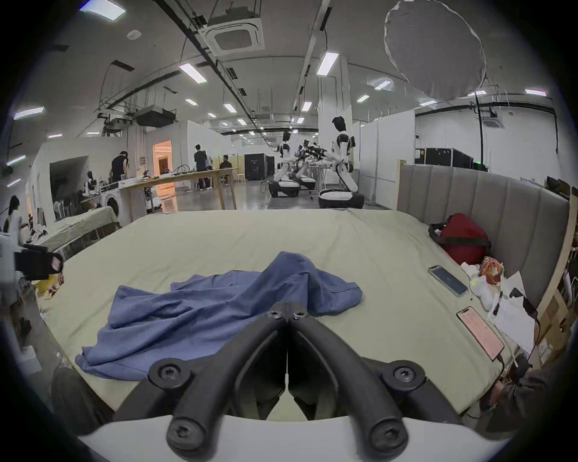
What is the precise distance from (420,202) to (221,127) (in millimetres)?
8448

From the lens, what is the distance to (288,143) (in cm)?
348.7

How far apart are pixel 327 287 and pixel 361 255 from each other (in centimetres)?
22.2

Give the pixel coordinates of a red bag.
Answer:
(463,237)

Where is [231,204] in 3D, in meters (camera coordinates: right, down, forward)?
(-1.292, -0.594, 3.654)

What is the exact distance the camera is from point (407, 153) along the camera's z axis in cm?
207.4

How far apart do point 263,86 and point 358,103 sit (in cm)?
416.0

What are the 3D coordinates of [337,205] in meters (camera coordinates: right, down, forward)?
(0.720, -0.386, 2.455)

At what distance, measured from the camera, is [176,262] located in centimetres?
47.6

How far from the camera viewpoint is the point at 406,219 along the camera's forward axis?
2.838 ft

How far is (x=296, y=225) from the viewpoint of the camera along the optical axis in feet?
2.631

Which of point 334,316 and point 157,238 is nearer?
point 334,316

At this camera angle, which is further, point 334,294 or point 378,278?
point 378,278

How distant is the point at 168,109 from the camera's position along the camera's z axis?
470.4 cm

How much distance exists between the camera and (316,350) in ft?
0.213

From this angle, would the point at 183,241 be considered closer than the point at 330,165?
Yes

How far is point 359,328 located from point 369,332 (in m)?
0.021

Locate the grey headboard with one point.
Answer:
(484, 202)

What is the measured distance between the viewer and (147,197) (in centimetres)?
237.5
